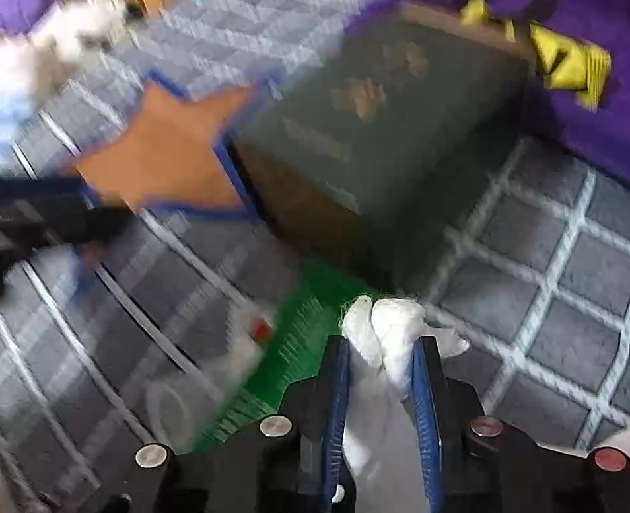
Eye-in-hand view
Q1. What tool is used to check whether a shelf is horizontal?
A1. A spirit level

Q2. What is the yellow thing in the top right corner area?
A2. It's a crumpled-looking yellow item with dark markings, lying against something purple.

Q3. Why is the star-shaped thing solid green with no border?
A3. It isn't green; it's orange-brown with a blue edge.

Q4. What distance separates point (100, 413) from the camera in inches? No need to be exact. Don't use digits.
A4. seven inches

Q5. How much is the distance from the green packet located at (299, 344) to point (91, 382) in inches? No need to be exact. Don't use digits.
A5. five inches

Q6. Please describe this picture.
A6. Black gripper jaws with blue inner pads hold a bunched white material above a grey surface with a pale grid pattern, with a dark box, a star shape and a green packet nearby.

